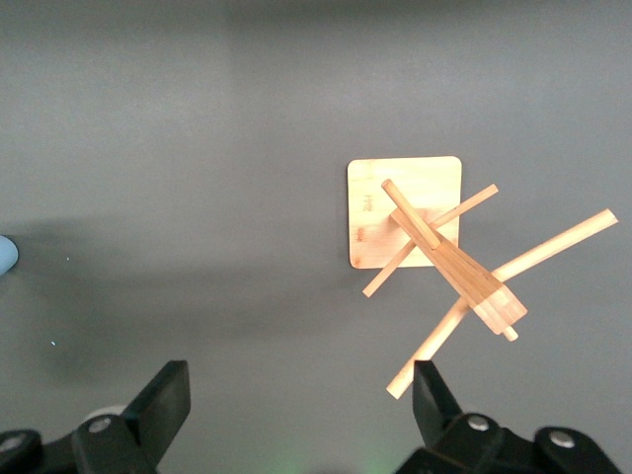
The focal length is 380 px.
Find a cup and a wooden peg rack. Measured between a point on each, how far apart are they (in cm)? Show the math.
Cup: pixel (5, 255), depth ≈ 56.4 cm
Wooden peg rack: pixel (435, 237), depth ≈ 34.3 cm
Offset in the image plane ≈ 57.2 cm
Depth offset = 56.4 − 34.3 = 22.1 cm
Straight-line distance = √(offset in the image plane² + depth offset²) = √(57.2² + 22.1²) = 61.3 cm
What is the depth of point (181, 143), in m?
0.549
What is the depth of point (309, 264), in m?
0.588
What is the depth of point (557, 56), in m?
0.515
